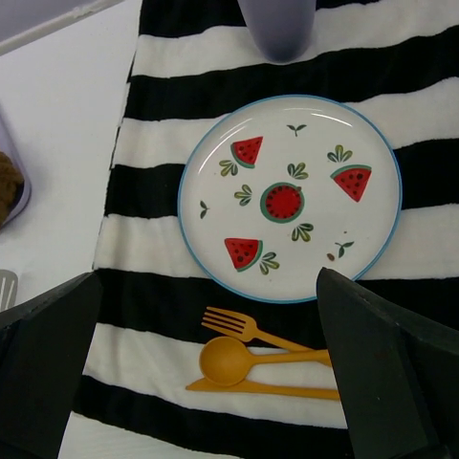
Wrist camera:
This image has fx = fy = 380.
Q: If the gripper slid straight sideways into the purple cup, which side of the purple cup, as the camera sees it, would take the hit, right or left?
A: left
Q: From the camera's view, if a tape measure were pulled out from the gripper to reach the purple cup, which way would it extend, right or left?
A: right
